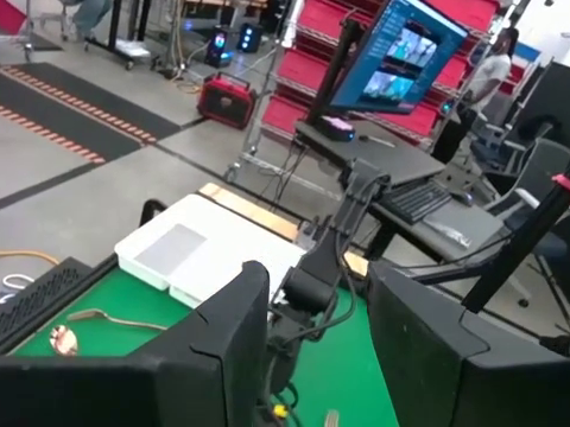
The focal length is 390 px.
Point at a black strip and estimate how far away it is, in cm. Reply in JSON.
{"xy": [156, 125], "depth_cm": 330.8}
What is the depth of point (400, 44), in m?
1.30
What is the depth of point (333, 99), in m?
1.29
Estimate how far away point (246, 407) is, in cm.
7.6
